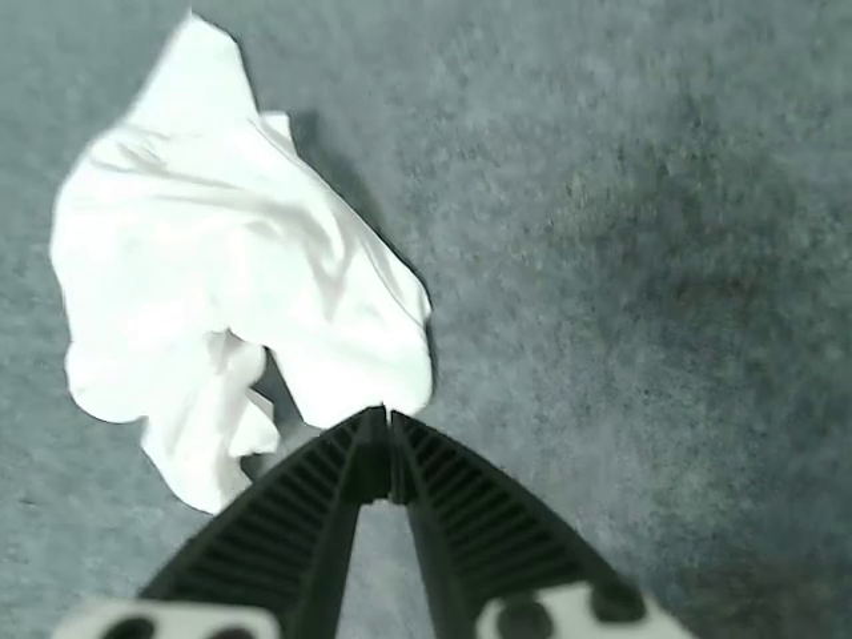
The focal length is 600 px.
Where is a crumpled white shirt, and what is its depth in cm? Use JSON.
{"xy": [228, 294], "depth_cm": 25.3}
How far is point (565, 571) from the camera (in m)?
0.083
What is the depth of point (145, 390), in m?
0.266
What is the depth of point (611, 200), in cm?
27.7
